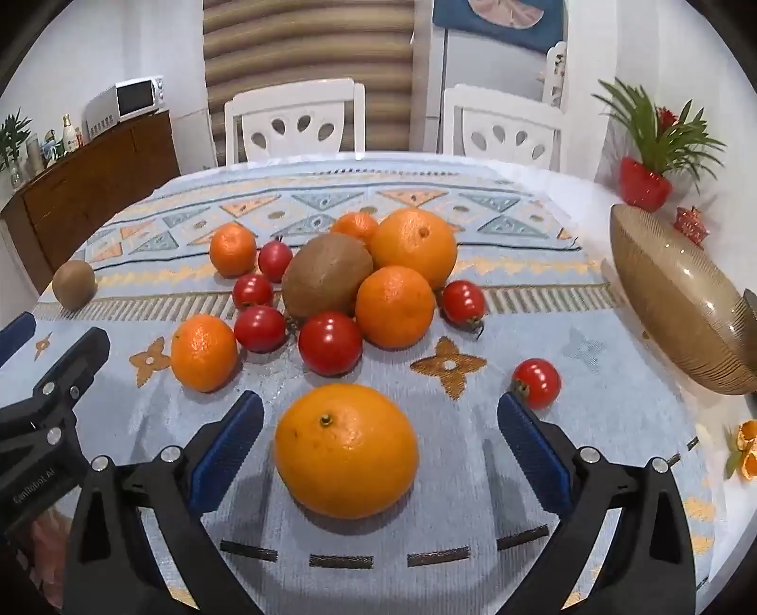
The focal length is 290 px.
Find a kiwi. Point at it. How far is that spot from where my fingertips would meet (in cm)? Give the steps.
Where the fingertips would meet: at (381, 393), depth ≈ 12.9 cm
Kiwi: at (327, 281), depth ≈ 15.7 cm
Ahead = object depth - fingertip depth = 15.7 - 12.9 = 2.8 cm
Right of the fingertips ≈ -2.9 cm
Down from the fingertips ≈ -5.3 cm
Distance = √(ahead² + right² + down²) = √(2.8² + (-2.9)² + (-5.3)²) = 6.7 cm
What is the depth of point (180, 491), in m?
0.051
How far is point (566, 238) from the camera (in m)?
0.270
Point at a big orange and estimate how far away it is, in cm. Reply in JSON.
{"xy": [346, 449], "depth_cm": 8.5}
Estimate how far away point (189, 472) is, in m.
0.058
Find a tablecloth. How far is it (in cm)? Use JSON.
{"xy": [543, 326], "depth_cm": 18.2}
